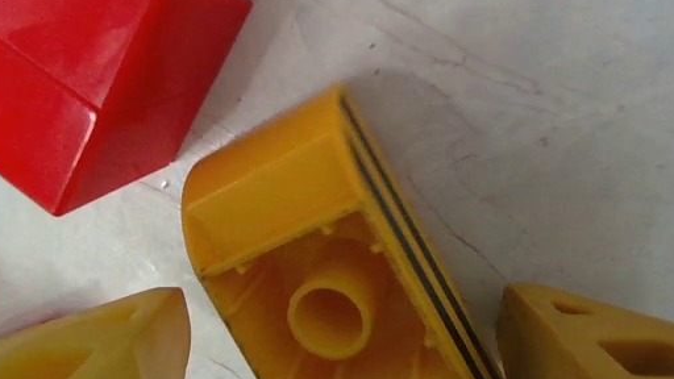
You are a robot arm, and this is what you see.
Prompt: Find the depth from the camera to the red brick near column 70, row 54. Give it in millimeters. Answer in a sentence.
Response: From the lens, the red brick near column 70, row 54 is about 71 millimeters away.

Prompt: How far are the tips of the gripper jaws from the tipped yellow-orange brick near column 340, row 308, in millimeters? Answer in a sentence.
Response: Distance from the claw tips to the tipped yellow-orange brick near column 340, row 308 is estimated at 9 millimeters.

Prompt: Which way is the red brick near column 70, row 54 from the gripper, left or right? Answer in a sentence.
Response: Measured against the claw, the red brick near column 70, row 54 lies left.

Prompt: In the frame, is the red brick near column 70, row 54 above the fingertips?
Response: Yes.

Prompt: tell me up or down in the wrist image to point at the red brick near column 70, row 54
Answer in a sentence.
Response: For pointing at the red brick near column 70, row 54, the required shift in the wrist image is up.

